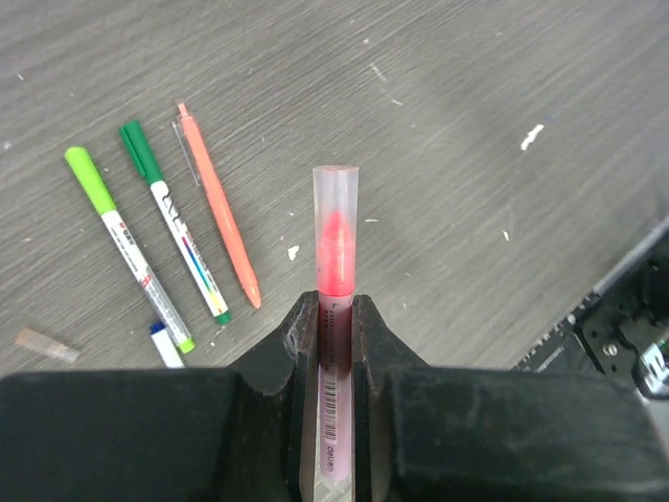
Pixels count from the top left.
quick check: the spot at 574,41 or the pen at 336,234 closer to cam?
The pen at 336,234.

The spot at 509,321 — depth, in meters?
0.348 meters.

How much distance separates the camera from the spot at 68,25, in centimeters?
25.1 centimeters.

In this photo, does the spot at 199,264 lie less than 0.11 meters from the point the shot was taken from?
No.

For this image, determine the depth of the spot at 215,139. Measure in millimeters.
277 millimeters.

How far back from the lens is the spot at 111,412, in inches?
1.3 inches.

